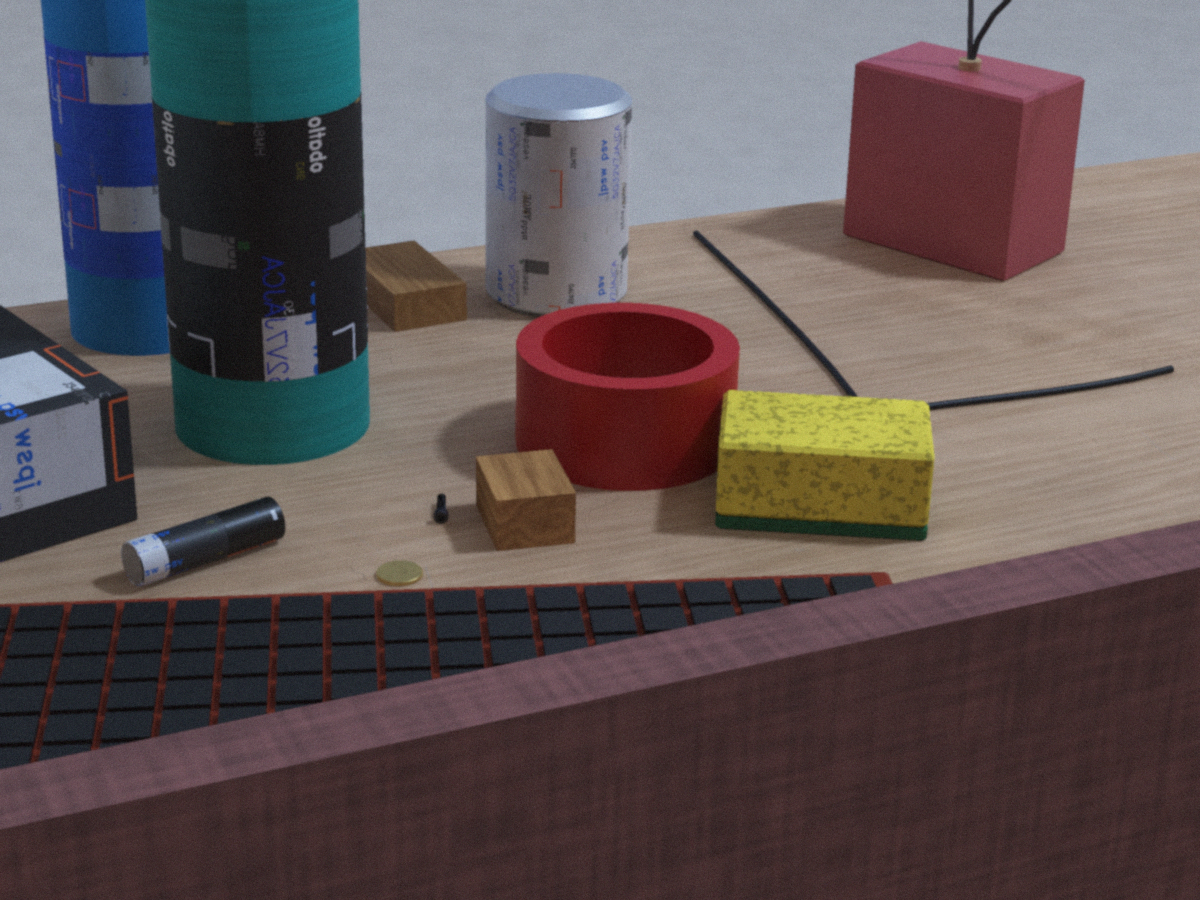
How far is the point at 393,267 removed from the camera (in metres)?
1.11

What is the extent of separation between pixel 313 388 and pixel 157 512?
87 millimetres

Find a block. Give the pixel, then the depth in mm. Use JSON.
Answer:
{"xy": [525, 500], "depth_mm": 873}

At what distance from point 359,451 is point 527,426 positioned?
0.254 feet

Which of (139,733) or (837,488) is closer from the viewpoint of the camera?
(139,733)

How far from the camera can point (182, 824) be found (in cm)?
42.3

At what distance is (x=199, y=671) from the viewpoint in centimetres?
75.9

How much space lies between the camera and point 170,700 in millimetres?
741

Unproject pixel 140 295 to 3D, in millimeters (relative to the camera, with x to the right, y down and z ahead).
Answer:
(-221, -74, 1040)

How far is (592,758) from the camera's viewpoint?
18.03 inches

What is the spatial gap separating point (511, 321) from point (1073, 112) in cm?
32.9

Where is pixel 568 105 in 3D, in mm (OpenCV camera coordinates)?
(-16, -170, 1068)

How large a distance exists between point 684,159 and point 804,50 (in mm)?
699

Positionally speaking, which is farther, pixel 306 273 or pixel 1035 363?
pixel 1035 363

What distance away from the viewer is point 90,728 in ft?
2.38

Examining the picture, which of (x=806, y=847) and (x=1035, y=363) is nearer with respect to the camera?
(x=806, y=847)

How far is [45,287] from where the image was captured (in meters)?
2.80

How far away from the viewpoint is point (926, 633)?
0.48 metres
